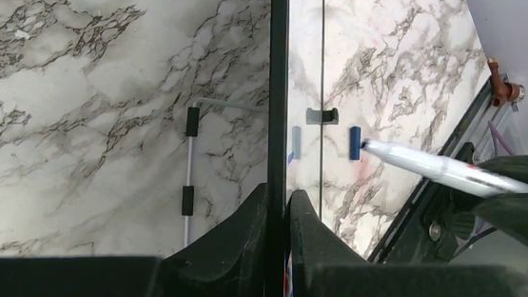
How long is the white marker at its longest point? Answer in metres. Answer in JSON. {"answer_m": 0.057}
